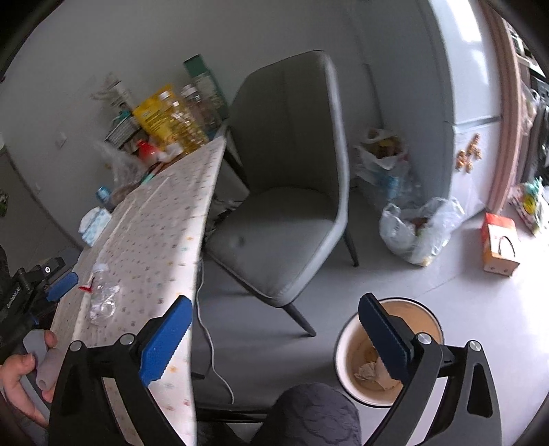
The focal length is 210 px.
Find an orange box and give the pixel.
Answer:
(498, 247)

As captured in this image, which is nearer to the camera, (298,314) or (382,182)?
(298,314)

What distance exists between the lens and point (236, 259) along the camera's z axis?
639mm

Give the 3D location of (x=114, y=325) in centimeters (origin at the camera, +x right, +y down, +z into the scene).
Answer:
(-23.0, 12.9, 21.5)

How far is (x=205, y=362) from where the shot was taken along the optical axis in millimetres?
892

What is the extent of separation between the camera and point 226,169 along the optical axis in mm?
1151

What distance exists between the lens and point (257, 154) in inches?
29.20

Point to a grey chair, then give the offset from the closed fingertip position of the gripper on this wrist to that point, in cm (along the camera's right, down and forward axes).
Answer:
(288, 206), offset (4.6, -13.3, 57.8)

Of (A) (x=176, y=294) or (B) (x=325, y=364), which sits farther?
(B) (x=325, y=364)

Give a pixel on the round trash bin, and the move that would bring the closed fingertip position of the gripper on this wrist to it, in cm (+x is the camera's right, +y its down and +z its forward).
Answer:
(347,350), offset (17.1, 23.8, 29.9)

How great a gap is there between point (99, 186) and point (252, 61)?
1.233 meters

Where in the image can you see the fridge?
[460,86]

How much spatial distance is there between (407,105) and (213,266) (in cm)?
139.5

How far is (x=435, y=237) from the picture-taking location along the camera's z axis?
0.615 meters

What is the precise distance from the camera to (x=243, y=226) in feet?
2.396

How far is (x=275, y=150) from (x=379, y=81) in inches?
26.26

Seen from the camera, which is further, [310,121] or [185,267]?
[310,121]

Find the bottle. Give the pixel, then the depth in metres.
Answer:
(103,298), 0.233 metres

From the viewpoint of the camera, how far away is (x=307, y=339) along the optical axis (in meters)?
0.807

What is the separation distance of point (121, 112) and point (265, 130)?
77.1 centimetres

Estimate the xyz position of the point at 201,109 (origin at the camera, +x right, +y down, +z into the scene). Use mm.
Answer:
(-282, -484, 675)

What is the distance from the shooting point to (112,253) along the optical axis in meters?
0.374
